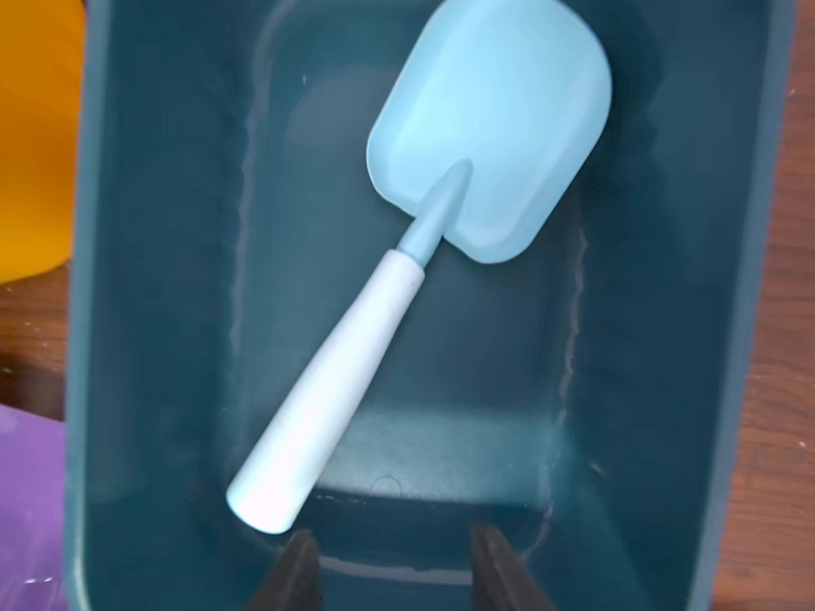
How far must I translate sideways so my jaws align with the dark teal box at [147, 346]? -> 3.0 in to the left
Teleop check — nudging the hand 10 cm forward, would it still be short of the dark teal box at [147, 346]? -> no
